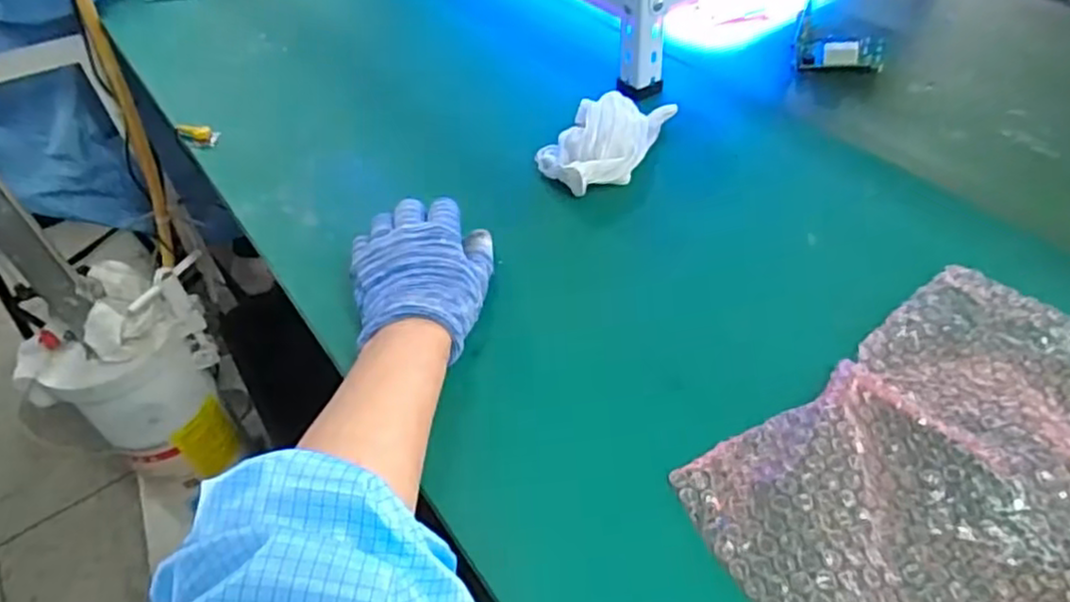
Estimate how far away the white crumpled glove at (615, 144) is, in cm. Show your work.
Edges: (537, 168), (678, 107)
Physical size ≈ 12.9 cm
Apparent size = √((678 − 537)² + (168 − 107)²) = 154 px
Focal length ≈ 700 px
Depth = focal length × physical size / apparent size = 700 × 12.9 / 154 = 58.6 cm
